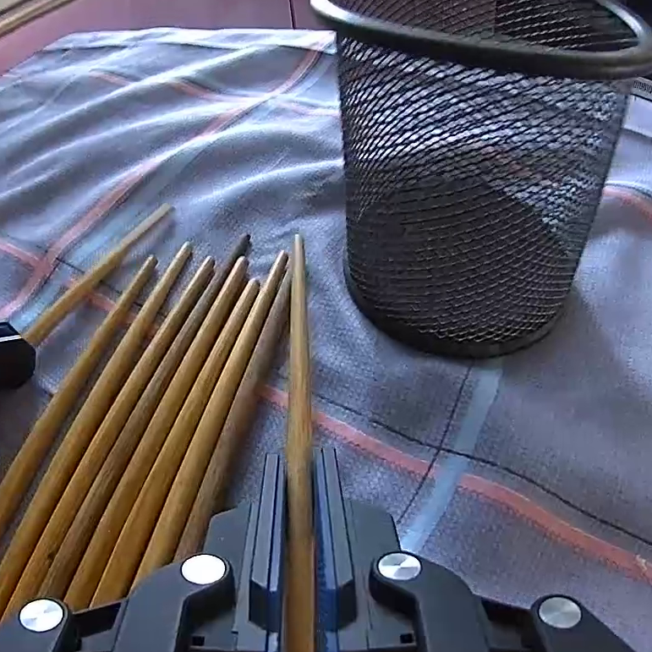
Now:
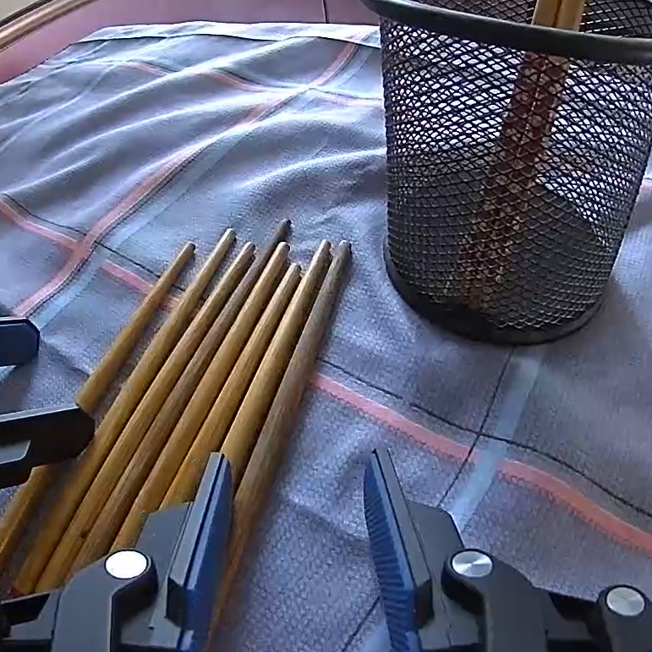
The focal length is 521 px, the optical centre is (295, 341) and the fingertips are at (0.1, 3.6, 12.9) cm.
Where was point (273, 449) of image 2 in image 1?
[226, 464]
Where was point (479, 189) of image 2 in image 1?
[439, 203]
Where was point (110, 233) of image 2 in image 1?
[72, 250]
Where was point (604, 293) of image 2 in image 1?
[565, 304]
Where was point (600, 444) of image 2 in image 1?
[562, 456]
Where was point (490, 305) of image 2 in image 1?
[450, 320]
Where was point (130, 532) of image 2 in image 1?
[96, 554]
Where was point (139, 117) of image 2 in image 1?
[101, 128]
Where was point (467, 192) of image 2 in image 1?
[425, 206]
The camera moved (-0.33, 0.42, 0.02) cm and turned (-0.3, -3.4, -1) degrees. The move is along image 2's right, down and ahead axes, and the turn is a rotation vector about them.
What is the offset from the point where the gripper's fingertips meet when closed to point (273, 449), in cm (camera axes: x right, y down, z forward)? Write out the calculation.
Same point in image 1: (226, 464)
Lens distortion: too large to triangulate
Depth ≈ 13.8 cm
Right of the camera = (x - centre x) × depth / focal length = (273 - 295) × 13.8 / 521 = -0.6 cm
Down from the camera = (y - centre y) × depth / focal length = (449 - 341) × 13.8 / 521 = 2.9 cm
From the fingertips = (right, down, depth) - fingertips = (-0.6, 2.9, 13.8) - (0.1, 3.6, 12.9) = (-0.7, -0.7, 0.9) cm
Between the fingers? maybe
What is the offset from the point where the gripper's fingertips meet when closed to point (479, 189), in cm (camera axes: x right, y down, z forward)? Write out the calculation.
Same point in image 1: (439, 203)
Lens distortion: too large to triangulate
Depth ≈ 11.9 cm
Right of the camera ≈ 4.6 cm
Down from the camera ≈ -3.8 cm
From the fingertips = (right, down, depth) - fingertips = (4.6, -3.8, 11.9) - (0.1, 3.6, 12.9) = (4.5, -7.4, -1.0) cm
Between the fingers? no
